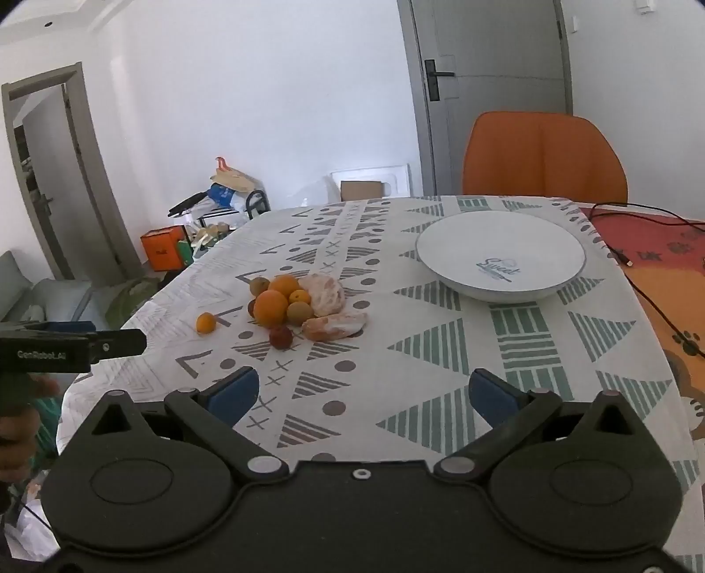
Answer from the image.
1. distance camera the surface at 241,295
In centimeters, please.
Depth: 43.1 centimeters.
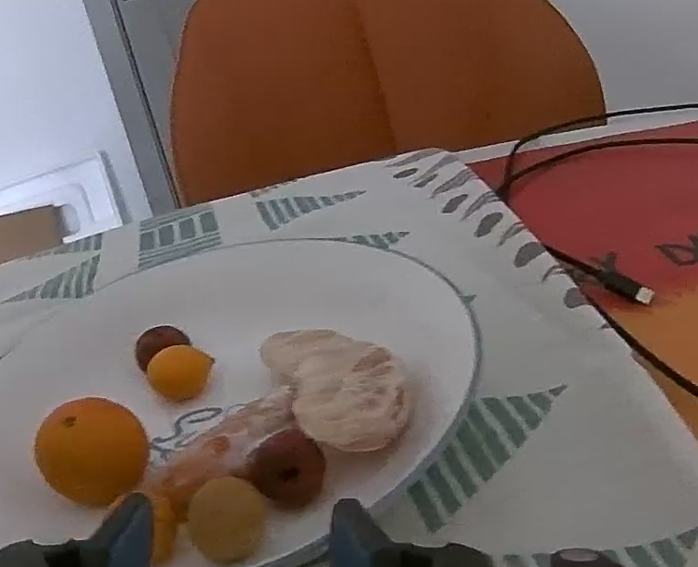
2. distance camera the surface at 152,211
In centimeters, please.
Depth: 171.3 centimeters.
